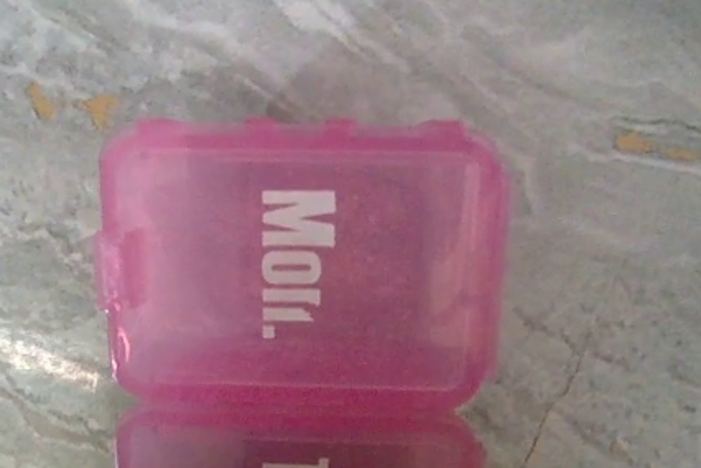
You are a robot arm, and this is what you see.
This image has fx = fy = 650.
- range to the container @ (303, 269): 6.3cm.
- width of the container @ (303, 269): 2.8cm.
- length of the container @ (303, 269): 4.1cm.
